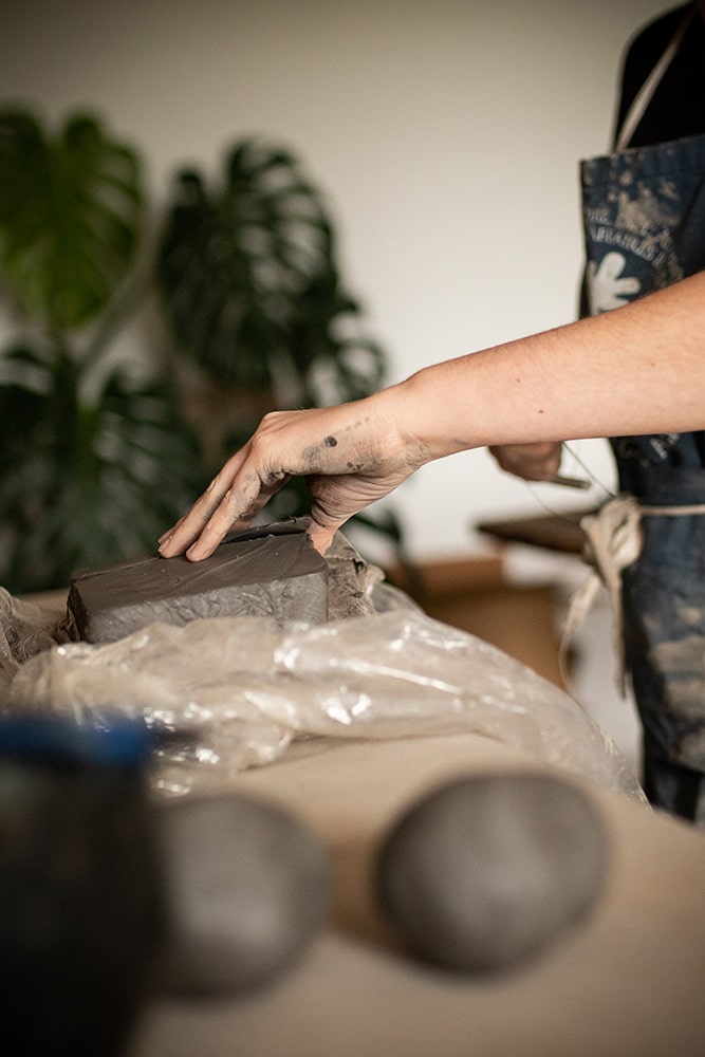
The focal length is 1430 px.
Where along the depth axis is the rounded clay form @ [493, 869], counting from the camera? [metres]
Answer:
0.656 metres
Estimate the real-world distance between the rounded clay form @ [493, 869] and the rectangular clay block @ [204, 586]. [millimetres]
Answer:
383 millimetres
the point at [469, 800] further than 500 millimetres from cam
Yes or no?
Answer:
yes
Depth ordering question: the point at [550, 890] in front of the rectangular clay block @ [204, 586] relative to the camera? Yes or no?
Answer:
yes
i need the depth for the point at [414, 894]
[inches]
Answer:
26.0 inches
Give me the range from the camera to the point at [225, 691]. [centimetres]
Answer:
86.2 centimetres
